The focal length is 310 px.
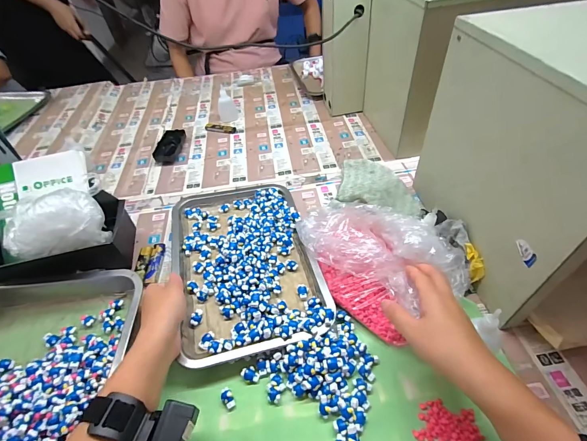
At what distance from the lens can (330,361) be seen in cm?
35.6

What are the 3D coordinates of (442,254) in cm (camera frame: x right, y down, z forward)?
(19.0, 4.4, 39.8)

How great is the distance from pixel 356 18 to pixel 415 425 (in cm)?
70.7

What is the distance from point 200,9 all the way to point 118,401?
115.5 cm

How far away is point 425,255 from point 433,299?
0.281 ft

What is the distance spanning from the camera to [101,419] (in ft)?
0.89

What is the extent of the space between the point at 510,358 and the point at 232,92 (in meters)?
0.92

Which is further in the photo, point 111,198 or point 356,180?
point 356,180

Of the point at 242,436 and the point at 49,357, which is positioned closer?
the point at 242,436

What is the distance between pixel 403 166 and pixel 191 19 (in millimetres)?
917

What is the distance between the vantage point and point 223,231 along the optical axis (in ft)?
1.75

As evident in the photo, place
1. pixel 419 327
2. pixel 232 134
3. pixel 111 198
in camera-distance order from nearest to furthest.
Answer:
1. pixel 419 327
2. pixel 111 198
3. pixel 232 134

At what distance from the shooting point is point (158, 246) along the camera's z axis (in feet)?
1.75

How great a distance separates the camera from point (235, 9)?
3.461ft

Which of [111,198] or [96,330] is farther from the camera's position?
[111,198]

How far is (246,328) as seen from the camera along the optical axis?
1.327 ft

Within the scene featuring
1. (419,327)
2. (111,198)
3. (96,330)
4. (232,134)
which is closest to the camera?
(419,327)

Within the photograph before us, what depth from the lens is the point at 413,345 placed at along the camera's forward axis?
307 mm

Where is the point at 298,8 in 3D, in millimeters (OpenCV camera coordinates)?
(20, -821, 1208)

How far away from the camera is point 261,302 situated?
41.0 cm

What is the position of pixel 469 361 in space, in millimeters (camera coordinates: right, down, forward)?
(155, 124, 274)

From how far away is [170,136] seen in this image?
752mm

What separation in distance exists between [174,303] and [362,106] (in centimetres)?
65.1
